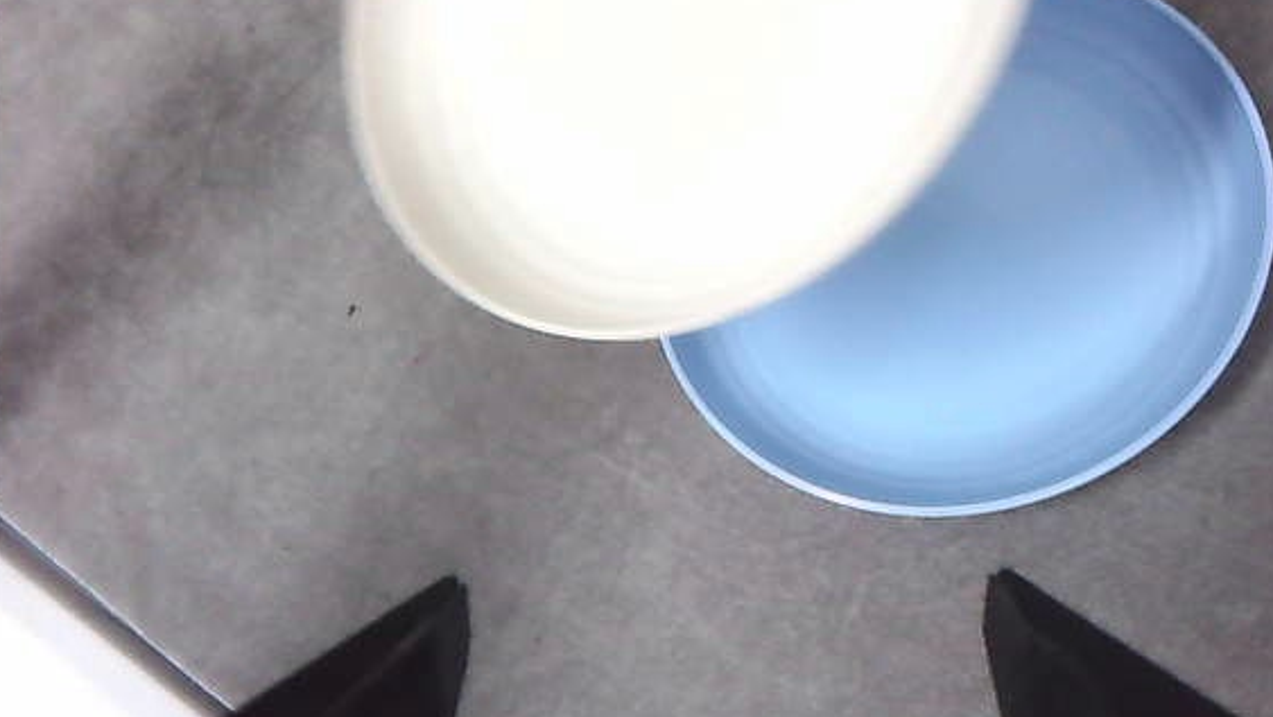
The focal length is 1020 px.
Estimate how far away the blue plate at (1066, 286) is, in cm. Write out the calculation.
Physical size ≈ 18.2 cm
Edges: (810, 491), (1231, 71)
Size in pixels = √((1231 − 810)² + (491 − 71)²) = 595 px
Depth = focal length × physical size / size in pixels = 1020 × 18.2 / 595 = 31.2 cm
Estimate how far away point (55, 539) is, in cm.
43.6
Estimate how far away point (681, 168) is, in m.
0.277
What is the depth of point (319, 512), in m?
0.399
